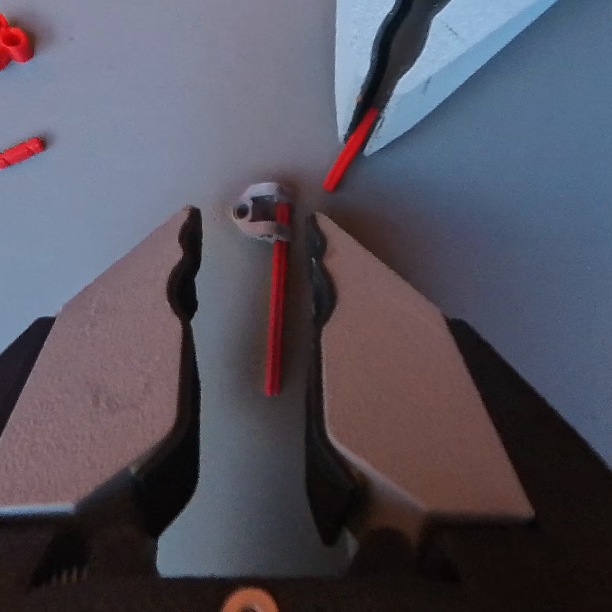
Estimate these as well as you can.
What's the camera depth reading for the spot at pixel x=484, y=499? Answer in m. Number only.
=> 0.070
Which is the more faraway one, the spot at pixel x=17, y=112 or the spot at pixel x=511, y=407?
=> spot at pixel x=17, y=112
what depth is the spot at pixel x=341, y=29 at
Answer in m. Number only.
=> 0.150
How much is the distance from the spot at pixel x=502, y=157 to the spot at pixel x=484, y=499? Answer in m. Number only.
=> 0.145
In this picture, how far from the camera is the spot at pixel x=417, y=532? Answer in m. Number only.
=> 0.067
